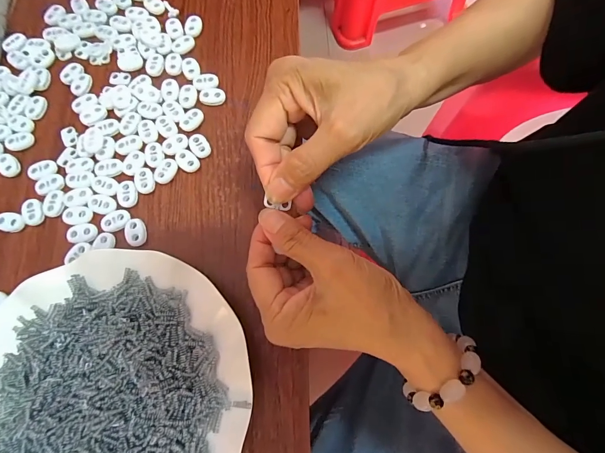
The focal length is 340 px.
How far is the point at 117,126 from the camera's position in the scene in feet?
0.967

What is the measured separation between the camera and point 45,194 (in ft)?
0.911

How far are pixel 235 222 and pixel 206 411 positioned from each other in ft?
0.441

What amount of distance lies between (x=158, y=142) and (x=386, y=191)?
23.1 cm

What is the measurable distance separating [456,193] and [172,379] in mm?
324

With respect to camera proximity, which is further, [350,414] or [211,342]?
[350,414]

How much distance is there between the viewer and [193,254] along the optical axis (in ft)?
0.873

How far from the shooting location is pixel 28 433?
21.2 centimetres

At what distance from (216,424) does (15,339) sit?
0.498ft

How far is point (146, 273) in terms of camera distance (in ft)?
0.795

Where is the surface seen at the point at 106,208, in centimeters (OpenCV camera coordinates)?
(-15.8, -1.5, 27.3)

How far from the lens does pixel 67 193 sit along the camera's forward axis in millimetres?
277

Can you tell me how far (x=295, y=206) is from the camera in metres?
0.224

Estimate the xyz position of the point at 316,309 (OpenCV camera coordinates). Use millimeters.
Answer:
(8, 47, 192)

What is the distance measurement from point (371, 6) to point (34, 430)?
39.81 inches

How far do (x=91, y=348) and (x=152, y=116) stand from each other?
0.627 ft

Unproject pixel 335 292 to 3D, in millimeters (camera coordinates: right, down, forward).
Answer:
(18, 36, 184)

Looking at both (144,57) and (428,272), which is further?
(428,272)

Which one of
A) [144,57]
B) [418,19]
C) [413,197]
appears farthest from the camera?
[418,19]

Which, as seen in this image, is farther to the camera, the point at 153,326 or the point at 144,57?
the point at 144,57

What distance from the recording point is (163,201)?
0.280 m

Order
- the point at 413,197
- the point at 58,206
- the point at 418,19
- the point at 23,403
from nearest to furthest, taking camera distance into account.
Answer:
the point at 23,403 → the point at 58,206 → the point at 413,197 → the point at 418,19

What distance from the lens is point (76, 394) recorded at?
0.722ft
